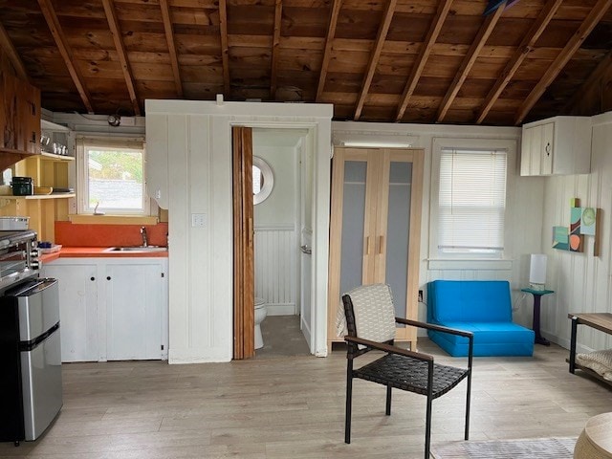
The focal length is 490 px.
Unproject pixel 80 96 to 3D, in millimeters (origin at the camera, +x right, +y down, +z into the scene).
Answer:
(-2005, -1188, 4359)

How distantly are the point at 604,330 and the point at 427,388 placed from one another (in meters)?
1.94

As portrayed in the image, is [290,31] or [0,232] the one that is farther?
[290,31]

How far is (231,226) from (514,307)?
313 centimetres

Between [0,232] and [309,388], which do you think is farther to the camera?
[309,388]

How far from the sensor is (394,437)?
299 centimetres

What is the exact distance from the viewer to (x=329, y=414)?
328cm

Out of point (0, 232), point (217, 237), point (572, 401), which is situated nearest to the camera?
point (0, 232)

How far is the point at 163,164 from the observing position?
13.6 feet

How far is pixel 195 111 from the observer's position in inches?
162

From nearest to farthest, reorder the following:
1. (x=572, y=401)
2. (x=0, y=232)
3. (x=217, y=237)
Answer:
(x=0, y=232), (x=572, y=401), (x=217, y=237)

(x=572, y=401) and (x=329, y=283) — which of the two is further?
(x=329, y=283)

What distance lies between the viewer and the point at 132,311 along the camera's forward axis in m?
4.19

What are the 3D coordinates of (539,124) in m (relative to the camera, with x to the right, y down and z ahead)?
(2.23, -1.00, 4.66)

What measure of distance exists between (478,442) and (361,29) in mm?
3161

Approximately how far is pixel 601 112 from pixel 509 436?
3083 millimetres

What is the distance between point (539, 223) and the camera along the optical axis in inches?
204

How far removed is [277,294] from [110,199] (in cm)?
215

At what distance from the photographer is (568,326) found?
15.7ft

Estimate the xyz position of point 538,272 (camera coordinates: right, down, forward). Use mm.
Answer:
(2300, 420, 4836)

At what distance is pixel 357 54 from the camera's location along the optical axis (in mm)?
4242

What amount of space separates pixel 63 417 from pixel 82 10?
2.93 meters

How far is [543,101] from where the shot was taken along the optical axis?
491 centimetres
